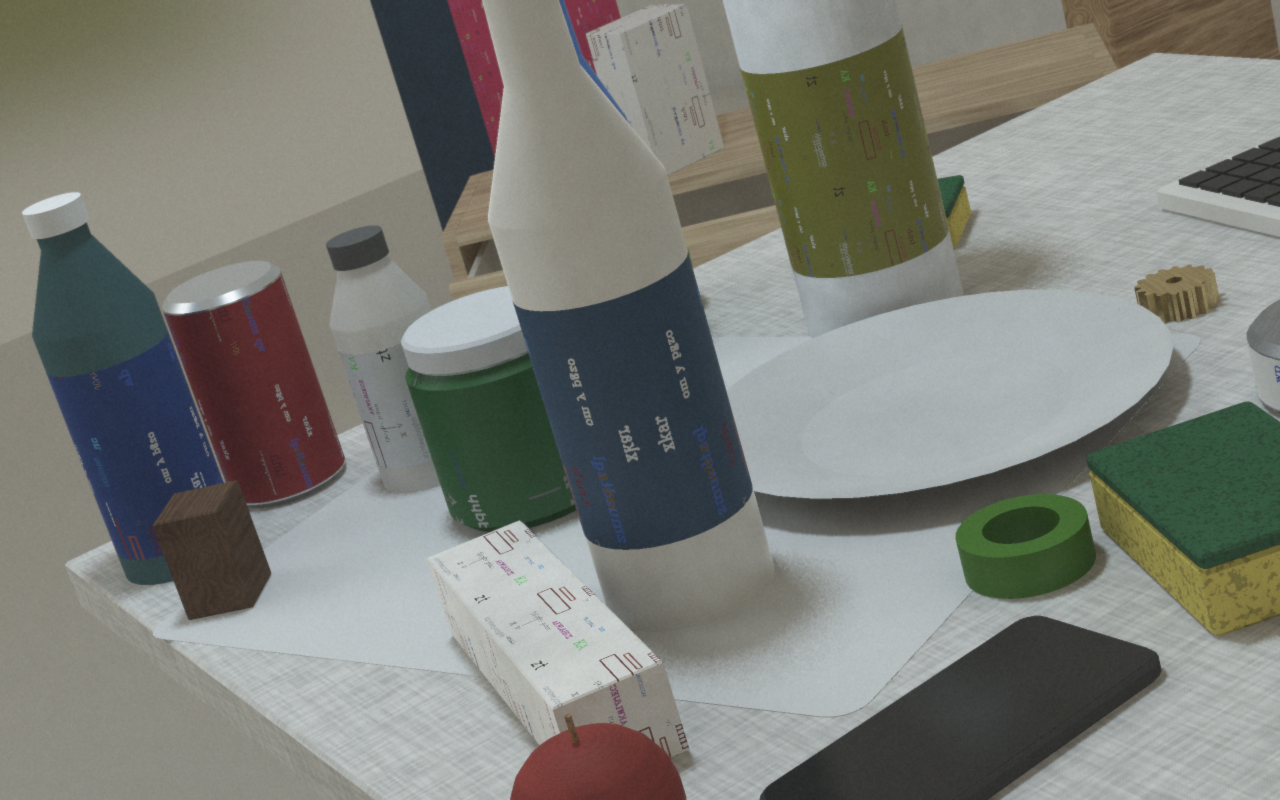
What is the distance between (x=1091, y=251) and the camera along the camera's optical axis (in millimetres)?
1241

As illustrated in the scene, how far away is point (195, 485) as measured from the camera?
3.765 feet

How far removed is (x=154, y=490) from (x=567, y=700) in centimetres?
38.3

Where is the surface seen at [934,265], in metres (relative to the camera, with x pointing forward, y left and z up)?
(1.194, -0.157, 0.072)

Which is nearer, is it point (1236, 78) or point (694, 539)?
point (694, 539)

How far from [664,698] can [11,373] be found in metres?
4.553

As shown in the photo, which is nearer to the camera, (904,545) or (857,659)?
(857,659)

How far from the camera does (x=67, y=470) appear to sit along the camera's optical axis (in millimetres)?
4391

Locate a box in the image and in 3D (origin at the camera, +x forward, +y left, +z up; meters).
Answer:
(551, 640), at (0.879, 0.035, -0.095)

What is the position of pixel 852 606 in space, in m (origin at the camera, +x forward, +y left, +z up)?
(0.926, -0.088, -0.086)

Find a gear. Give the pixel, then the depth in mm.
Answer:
(1178, 292), 1110 mm

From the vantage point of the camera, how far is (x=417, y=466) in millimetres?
1171

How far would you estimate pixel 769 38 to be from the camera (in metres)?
1.145

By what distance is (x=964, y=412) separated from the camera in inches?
42.13

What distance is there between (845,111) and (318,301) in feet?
12.988

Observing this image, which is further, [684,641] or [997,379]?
[997,379]

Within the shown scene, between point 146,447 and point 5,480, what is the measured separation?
136.31 inches

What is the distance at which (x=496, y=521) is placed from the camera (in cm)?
108.8

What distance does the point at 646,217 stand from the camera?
895 millimetres
